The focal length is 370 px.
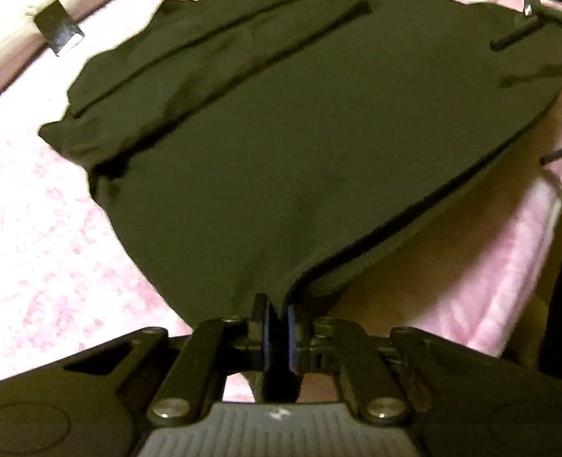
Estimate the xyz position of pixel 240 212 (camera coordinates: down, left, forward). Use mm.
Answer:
(-12, 31, 280)

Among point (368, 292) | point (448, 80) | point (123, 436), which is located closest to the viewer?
point (123, 436)

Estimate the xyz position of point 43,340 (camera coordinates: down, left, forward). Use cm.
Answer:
(10.3, 21.5, 26.9)

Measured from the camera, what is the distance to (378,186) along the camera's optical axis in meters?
0.26

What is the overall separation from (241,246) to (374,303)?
0.335 feet

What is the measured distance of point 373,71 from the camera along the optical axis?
1.074 feet

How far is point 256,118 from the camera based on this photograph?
333mm

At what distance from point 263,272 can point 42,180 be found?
13.22 inches

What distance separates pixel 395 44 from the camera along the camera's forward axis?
13.47 inches

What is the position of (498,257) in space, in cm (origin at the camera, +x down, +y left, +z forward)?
(2.2, -15.3, 22.5)

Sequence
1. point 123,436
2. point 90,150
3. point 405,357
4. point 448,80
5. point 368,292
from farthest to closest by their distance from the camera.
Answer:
1. point 90,150
2. point 448,80
3. point 368,292
4. point 405,357
5. point 123,436

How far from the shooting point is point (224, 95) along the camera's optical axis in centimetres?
36.6

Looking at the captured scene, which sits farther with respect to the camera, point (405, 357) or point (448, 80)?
point (448, 80)

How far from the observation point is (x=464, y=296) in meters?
0.22

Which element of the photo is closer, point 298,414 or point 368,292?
point 298,414

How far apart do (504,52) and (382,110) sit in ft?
0.56

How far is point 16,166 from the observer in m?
0.42

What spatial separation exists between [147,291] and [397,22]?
1.280 feet

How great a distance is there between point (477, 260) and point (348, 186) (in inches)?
4.29

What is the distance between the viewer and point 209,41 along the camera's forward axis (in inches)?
16.90

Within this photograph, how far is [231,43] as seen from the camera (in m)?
0.41

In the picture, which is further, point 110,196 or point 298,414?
point 110,196

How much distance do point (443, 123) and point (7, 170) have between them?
1.861ft
